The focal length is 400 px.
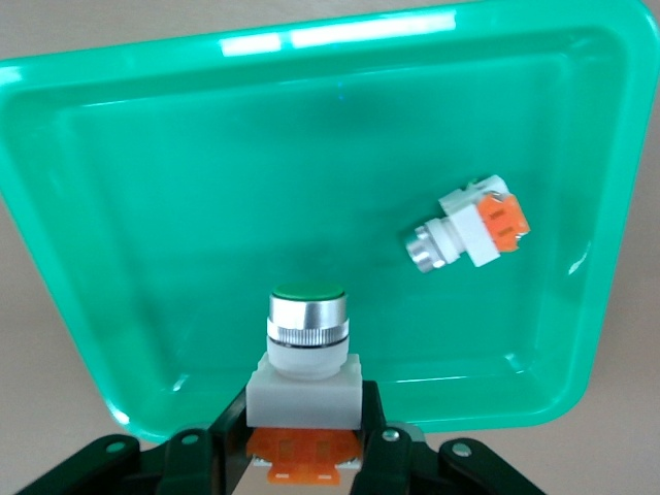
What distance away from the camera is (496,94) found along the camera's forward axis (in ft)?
0.696

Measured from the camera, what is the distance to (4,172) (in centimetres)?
20.7

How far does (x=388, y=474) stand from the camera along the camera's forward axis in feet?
0.302

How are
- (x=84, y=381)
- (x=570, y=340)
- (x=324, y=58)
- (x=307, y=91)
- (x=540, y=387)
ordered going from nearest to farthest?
(x=324, y=58) < (x=307, y=91) < (x=570, y=340) < (x=540, y=387) < (x=84, y=381)

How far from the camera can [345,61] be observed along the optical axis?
0.198 metres

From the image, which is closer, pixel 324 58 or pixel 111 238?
pixel 324 58

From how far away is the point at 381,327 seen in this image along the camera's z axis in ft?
0.919

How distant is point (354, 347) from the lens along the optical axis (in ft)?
0.946

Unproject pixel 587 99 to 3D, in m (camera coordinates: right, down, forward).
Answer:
(0.130, -0.078, 0.203)

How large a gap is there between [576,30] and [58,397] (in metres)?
0.422

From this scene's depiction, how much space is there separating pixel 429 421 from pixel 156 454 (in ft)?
0.692

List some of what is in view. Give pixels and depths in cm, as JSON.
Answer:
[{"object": "white-grey button", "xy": [306, 356], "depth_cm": 12.7}, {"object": "green tray", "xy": [156, 206], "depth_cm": 24.5}]

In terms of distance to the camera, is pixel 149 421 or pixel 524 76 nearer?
pixel 524 76

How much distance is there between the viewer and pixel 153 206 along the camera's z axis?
0.245 meters

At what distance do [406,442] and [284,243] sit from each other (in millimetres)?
161

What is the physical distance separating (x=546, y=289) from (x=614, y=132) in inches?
4.14

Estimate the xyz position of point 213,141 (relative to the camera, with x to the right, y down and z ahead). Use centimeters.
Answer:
(-6.8, -6.3, 22.6)

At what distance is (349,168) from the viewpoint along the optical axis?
9.13 inches
